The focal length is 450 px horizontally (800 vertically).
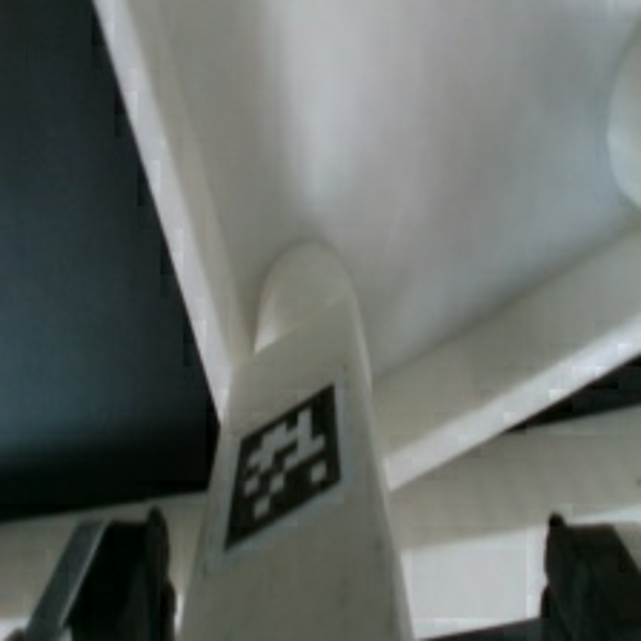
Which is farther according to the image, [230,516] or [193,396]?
[193,396]

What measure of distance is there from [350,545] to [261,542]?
1.6 cm

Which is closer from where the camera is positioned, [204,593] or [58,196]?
[204,593]

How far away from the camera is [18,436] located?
15.4 cm

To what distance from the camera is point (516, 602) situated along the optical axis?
5.56 inches

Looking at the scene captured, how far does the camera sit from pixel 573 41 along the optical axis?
5.30 inches

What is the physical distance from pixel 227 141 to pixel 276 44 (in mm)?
22

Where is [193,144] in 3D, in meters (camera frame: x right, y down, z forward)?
(-0.039, -0.028, 0.133)

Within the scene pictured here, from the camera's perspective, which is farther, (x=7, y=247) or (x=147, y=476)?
(x=147, y=476)

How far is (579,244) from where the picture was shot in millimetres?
148

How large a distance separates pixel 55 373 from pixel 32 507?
3.3 centimetres

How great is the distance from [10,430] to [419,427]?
0.136 m

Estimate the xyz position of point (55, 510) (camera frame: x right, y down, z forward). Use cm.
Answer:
(-9.6, 3.9, 16.1)

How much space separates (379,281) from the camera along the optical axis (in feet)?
0.484

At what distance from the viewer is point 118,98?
0.436 feet

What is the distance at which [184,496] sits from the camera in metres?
0.161

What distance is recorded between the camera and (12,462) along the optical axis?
156 mm

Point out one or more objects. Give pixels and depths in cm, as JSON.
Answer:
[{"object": "tabletop", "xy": [430, 173], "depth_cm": 14.1}]
